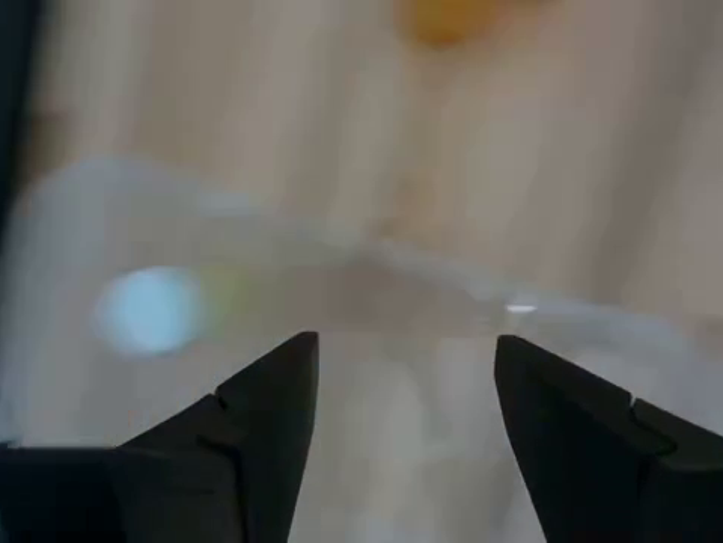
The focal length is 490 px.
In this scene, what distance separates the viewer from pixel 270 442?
0.071m

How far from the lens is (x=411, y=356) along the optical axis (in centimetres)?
21.2

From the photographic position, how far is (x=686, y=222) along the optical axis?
0.203 meters

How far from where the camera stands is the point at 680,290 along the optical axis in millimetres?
206

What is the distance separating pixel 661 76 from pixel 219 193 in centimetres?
19.1

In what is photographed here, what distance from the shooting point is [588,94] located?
0.199 metres

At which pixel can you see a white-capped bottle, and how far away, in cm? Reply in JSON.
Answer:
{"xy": [151, 308], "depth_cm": 21.4}

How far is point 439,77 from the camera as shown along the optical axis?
0.201 m

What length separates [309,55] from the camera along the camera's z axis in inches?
7.93

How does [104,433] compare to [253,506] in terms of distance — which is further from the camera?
[104,433]

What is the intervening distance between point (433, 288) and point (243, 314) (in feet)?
0.271

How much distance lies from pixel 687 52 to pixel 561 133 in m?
0.061

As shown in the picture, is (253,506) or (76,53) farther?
(76,53)

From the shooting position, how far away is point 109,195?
0.209 meters

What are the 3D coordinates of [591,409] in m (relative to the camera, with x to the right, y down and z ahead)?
(0.033, 0.020, 0.070)

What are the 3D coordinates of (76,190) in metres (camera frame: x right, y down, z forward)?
(-0.122, -0.034, 0.210)

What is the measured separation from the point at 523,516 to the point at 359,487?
76 mm
